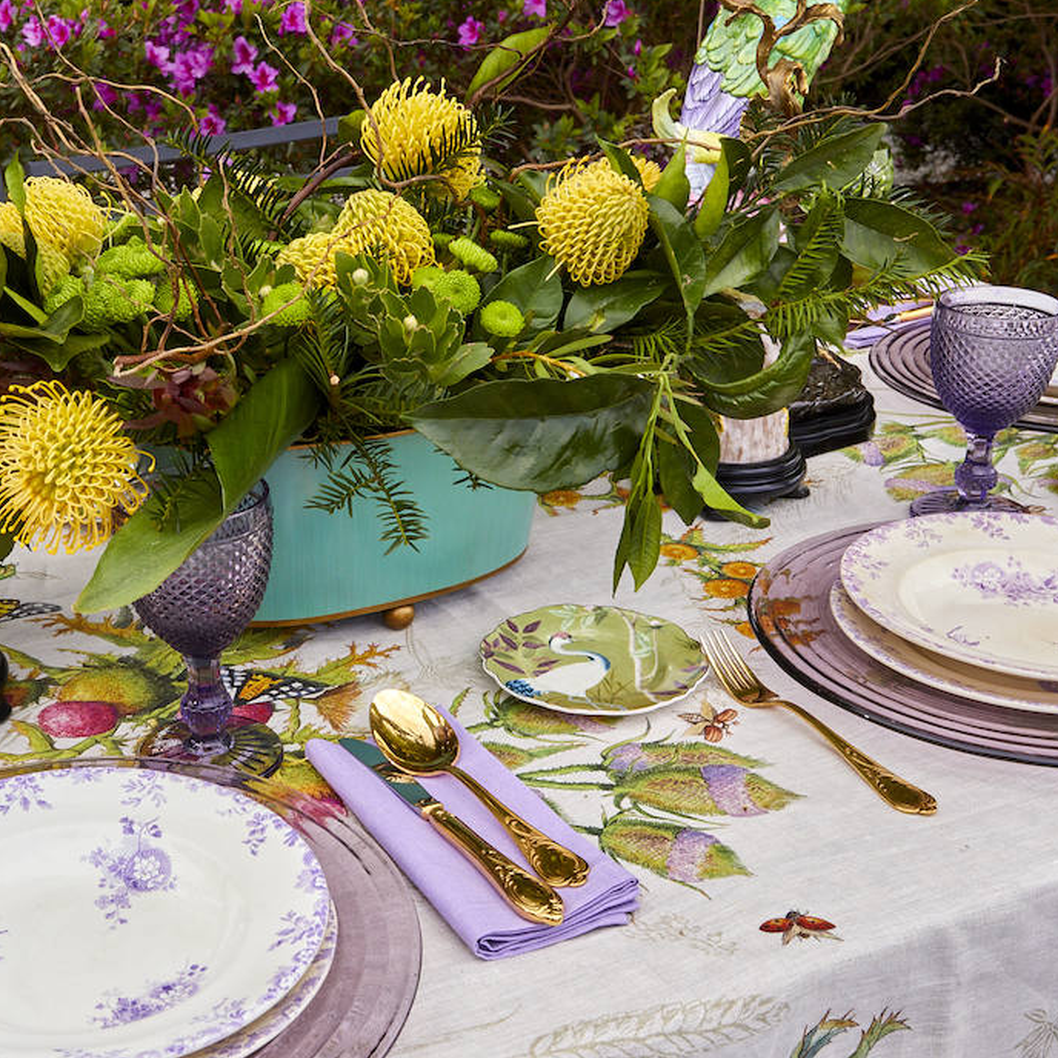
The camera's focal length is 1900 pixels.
Q: Depth reading at the folded napkin at (457, 871)?
A: It's 93.4 centimetres away.
Q: Find the real distance, not the image one, between the white dinner plate at (69, 926) and the folded napkin at (457, 871).
A: 19.1 centimetres
